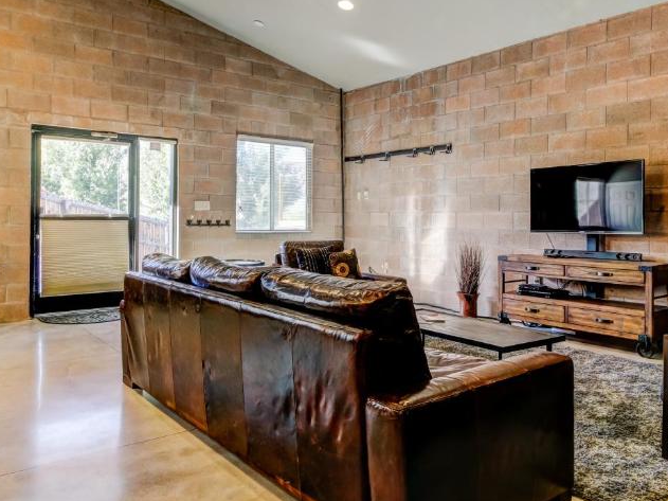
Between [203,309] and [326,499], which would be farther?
[203,309]

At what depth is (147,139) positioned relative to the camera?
22.7 feet

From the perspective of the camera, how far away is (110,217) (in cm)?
677

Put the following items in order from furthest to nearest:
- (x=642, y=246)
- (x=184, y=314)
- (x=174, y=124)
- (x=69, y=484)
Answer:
(x=174, y=124)
(x=642, y=246)
(x=184, y=314)
(x=69, y=484)

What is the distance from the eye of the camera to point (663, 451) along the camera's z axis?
7.76 ft

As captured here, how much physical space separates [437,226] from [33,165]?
449 centimetres

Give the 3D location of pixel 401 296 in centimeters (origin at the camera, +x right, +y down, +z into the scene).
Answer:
(23, 15, 185)

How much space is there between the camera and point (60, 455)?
107 inches

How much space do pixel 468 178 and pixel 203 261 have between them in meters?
4.09

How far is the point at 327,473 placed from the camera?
1902 millimetres

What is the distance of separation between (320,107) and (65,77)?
3.21 m

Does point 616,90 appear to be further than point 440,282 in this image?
No

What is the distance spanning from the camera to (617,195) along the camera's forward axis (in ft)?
14.9

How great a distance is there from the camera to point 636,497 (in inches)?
80.4

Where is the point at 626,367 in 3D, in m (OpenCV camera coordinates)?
(2.13, 0.85, 3.87)

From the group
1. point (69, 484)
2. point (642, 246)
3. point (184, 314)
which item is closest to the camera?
point (69, 484)

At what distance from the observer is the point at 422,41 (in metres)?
6.08

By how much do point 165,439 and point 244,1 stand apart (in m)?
5.04

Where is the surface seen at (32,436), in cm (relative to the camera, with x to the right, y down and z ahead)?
(-148, 92, 298)

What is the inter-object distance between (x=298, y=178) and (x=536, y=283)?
3.92 meters

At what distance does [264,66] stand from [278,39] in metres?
0.60

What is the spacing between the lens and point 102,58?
6.56 m

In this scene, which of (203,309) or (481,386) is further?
(203,309)
